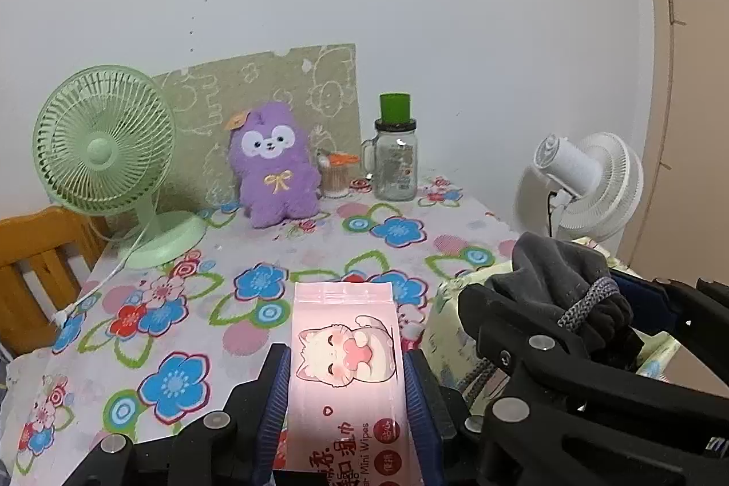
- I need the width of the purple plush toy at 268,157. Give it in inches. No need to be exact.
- 5 in wide.
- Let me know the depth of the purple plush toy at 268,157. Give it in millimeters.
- 543 mm from the camera.
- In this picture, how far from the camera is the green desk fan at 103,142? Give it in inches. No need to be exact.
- 14 in.
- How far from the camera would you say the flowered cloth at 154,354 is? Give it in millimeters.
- It's about 351 mm away.
